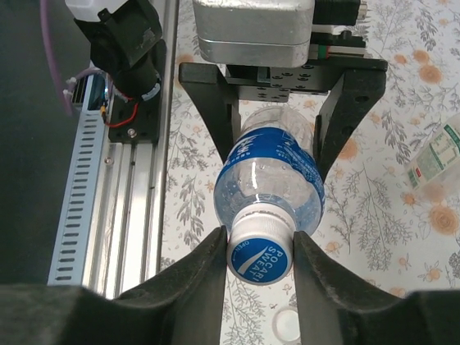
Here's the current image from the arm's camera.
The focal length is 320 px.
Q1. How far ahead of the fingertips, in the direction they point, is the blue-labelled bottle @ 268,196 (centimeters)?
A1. Still 2.0 centimeters.

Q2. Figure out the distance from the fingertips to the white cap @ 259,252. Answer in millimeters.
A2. My estimate: 13 millimeters.

